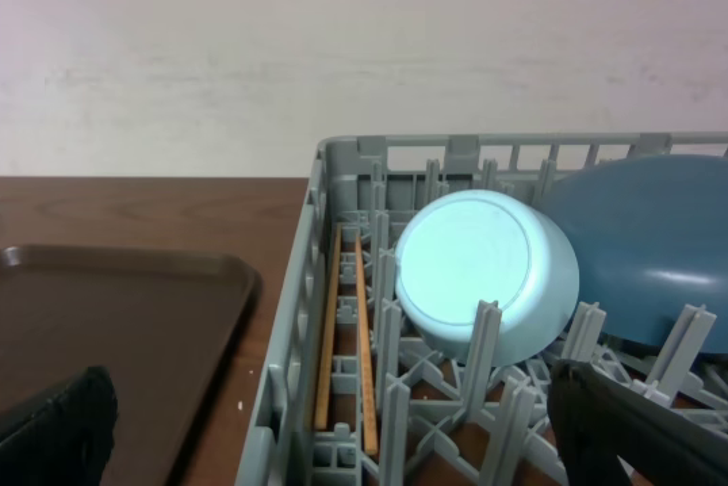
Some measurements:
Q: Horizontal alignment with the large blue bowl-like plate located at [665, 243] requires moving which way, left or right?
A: right
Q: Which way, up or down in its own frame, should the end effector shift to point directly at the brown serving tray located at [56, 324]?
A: down
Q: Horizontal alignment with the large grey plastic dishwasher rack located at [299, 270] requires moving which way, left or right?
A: left
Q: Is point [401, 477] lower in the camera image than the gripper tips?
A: yes
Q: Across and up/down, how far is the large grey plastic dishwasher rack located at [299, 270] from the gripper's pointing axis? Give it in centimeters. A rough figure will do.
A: 1 left / 5 down
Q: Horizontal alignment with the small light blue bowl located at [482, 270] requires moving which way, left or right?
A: right
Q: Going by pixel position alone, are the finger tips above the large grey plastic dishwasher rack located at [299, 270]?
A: no
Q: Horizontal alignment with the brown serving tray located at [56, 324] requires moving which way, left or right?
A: left
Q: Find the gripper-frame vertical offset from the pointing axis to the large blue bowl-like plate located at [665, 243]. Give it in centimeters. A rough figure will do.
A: 4 down
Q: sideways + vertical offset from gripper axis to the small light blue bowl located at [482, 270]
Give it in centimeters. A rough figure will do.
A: 9 right / 5 down
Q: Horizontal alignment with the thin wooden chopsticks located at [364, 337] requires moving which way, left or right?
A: right
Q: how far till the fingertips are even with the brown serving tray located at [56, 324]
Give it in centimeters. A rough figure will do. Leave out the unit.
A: 23
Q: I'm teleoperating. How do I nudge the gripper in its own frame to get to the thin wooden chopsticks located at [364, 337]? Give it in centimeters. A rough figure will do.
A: 3 right / 12 down / 19 forward
